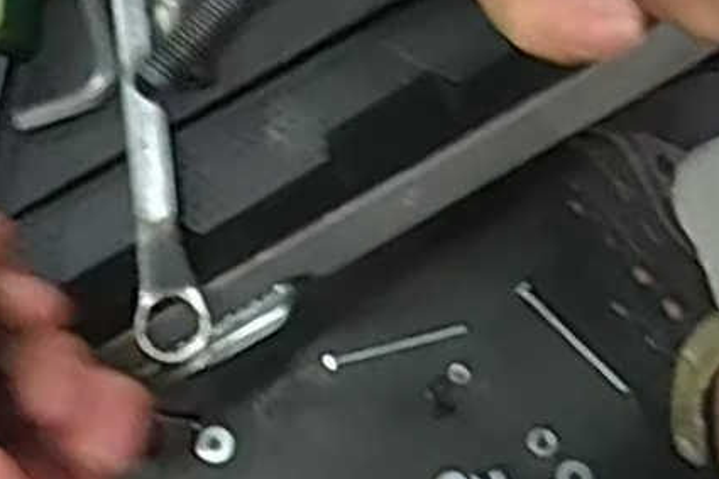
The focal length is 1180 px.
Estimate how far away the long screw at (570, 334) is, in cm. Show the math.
Endpoints: (518, 284), (630, 396)
Real size ~ 10.5 cm
Size in pixels = sqrt((630 - 518)**2 + (396 - 284)**2) = 158 px
Distance from the camera = focal length * real size / size in pixels = 1180 * 10.5 / 158 = 78.4 cm
